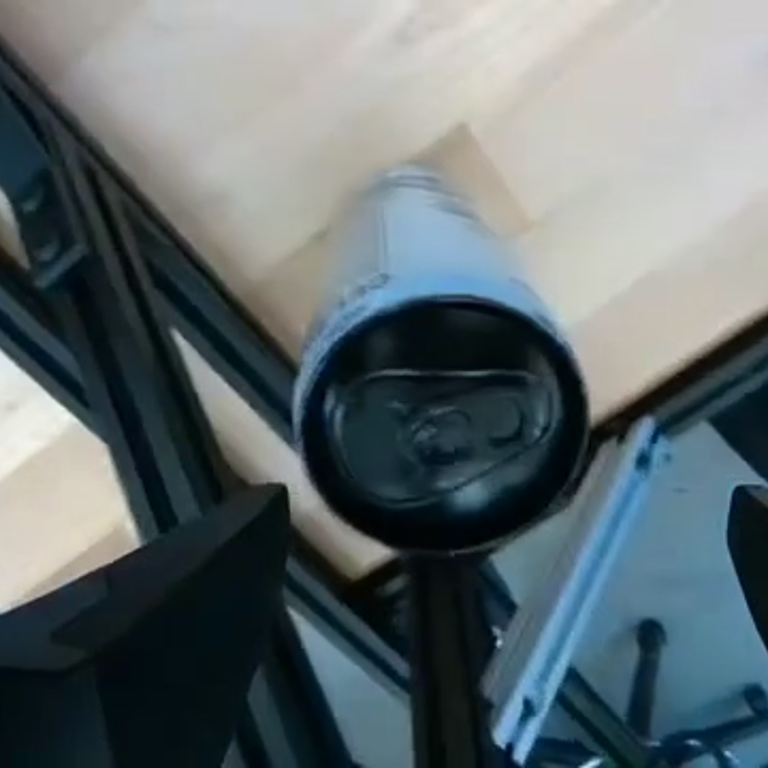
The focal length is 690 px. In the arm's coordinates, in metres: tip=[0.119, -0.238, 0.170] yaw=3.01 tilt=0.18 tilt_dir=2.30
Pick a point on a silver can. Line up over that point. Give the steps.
Silver can: pixel (436, 406)
Where the gripper would land: (476, 425)
Error right in the image ≈ -0.008 m
Error up in the image ≈ 0.004 m
Image right, in the arm's axes = (cos(yaw), sin(yaw)) = (cos(3.01), sin(3.01)) = (-0.991, 0.131)
Image up, in the arm's axes = (-sin(yaw), cos(yaw)) = (-0.131, -0.991)
Move = error right * image right + error up * image up = -0.008 * (-0.991, 0.131) + 0.004 * (-0.131, -0.991) = (0.007, -0.005) m
Goal = tip + move = (0.119, -0.238) + (0.007, -0.005) = (0.126, -0.243) m
Length of the move = sqrt(0.007^2 + (-0.005)^2) = 0.009 m
Lined up before the move (within 0.02 m)? 0.009 < 0.02, so yes
